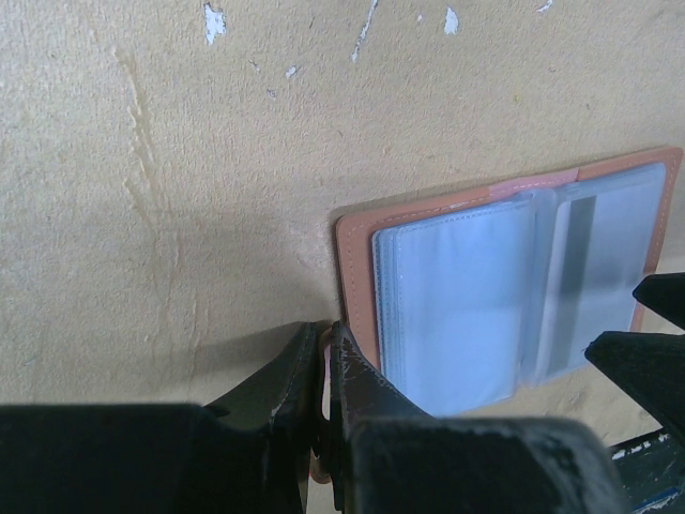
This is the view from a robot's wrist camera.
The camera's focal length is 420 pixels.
Q: The surface at (580, 136) is how far from the camera?
A: Approx. 16.3cm.
Q: How far away does the surface at (26, 126) sit from the point where this was shot?
A: Approx. 10.0cm.
Q: The surface at (347, 46) is how far from the surface at (643, 220)?
A: Approx. 15.3cm.
Q: how much behind the surface at (347, 46) is the surface at (579, 372)
A: Approx. 10.3cm.
Q: Identify the one closer to the camera: the surface at (18, 310) or the surface at (643, 220).
A: The surface at (18, 310).
Q: camera to the surface at (319, 174) distance pls
A: Approx. 13.1cm.
